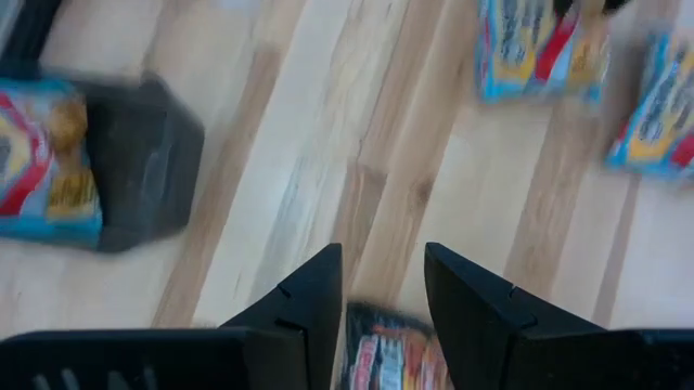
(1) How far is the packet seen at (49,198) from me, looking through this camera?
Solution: 28.4 cm
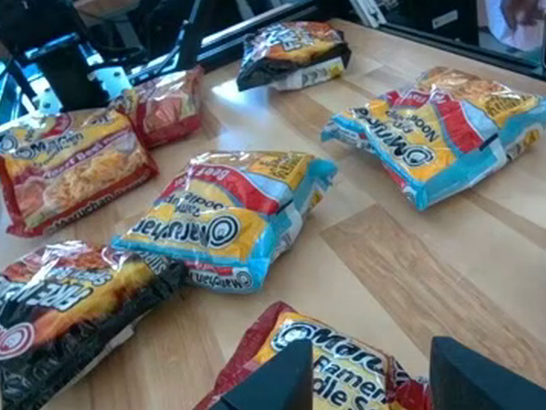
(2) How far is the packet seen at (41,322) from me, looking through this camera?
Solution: 26.5 cm
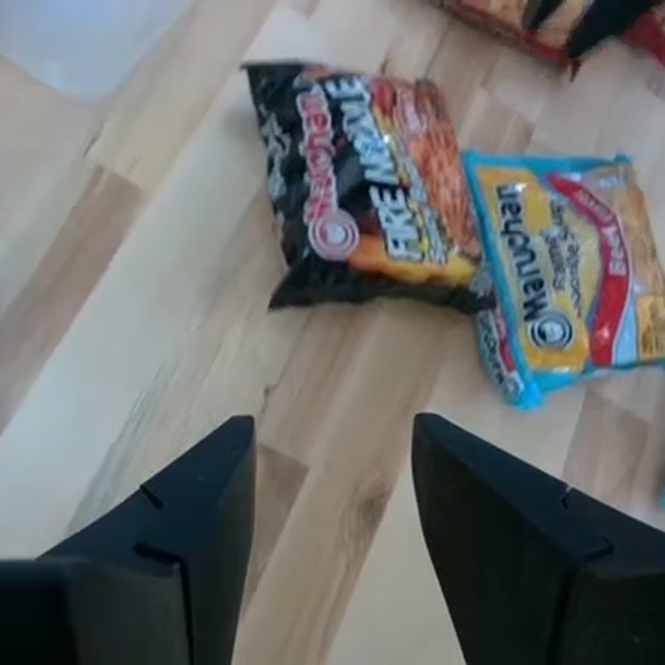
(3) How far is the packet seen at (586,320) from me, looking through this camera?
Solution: 30.7 cm
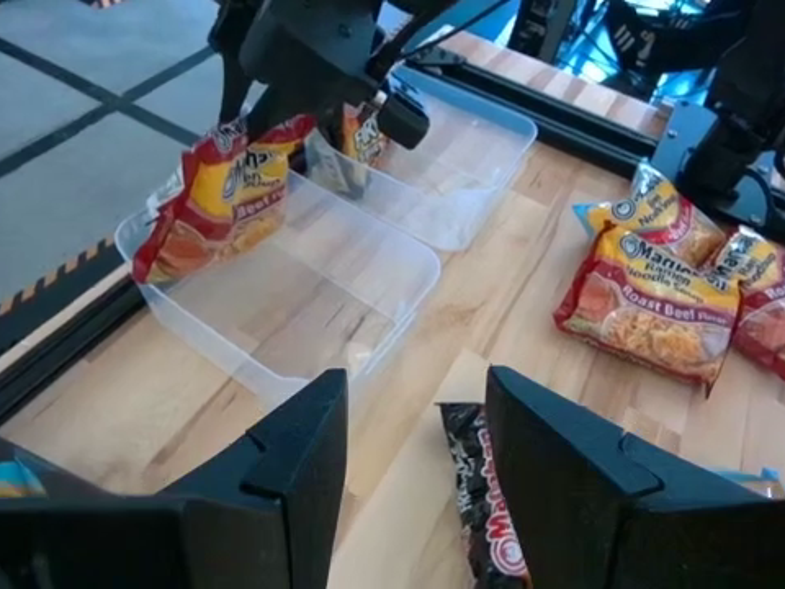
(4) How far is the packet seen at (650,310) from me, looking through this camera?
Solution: 43.6 cm
